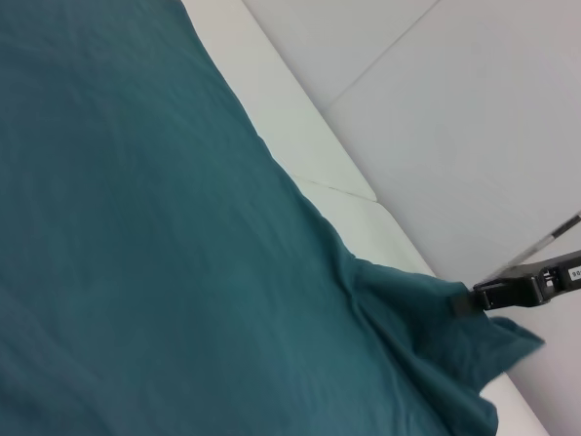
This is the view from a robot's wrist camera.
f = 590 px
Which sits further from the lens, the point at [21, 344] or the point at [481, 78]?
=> The point at [481, 78].
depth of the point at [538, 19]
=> 80.7 centimeters.
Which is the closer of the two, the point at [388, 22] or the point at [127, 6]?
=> The point at [127, 6].
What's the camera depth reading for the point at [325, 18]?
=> 99.8 centimeters.
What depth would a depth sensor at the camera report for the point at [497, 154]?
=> 82.8 centimeters.
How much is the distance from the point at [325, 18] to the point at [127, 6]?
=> 44.9 centimeters.
